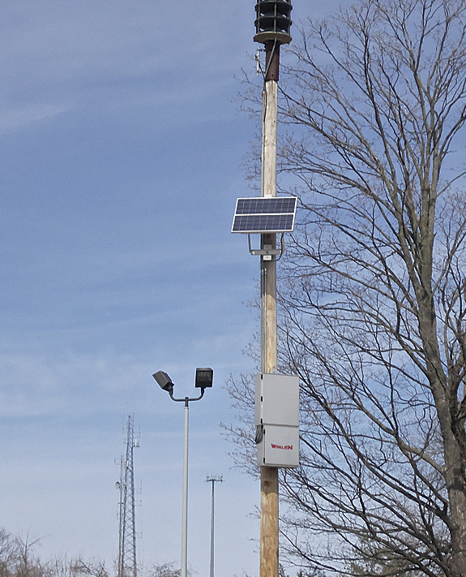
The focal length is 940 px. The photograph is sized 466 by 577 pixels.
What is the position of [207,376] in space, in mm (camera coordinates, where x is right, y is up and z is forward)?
(-476, -1670, 18036)

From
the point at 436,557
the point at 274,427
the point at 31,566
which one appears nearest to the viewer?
the point at 274,427

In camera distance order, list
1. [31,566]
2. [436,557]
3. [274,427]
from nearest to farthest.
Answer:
[274,427] < [436,557] < [31,566]

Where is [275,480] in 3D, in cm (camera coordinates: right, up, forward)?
(60, -273, 1347)

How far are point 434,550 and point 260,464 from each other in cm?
561

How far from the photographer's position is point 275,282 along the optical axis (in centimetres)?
1439

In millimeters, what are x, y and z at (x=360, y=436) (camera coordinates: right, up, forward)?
(2400, -2780, 17712)

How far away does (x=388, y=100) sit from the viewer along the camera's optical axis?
19681mm

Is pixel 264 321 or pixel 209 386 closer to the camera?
pixel 264 321

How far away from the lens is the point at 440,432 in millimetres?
19164

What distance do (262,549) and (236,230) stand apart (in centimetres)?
460

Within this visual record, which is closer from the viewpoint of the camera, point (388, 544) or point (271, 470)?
point (271, 470)

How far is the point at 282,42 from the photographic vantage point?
15.4 metres

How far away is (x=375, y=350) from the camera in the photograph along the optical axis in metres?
18.1

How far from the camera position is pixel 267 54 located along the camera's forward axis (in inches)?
608

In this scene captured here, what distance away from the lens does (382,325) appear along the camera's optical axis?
18219 mm

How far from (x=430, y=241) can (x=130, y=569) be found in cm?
1699

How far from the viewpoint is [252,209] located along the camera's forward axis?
14308 millimetres

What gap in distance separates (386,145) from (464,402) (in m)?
5.56

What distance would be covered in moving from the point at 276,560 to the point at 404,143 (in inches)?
386

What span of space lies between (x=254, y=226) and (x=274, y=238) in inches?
21.9

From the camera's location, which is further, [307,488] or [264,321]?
[307,488]

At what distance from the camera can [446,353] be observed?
1820cm
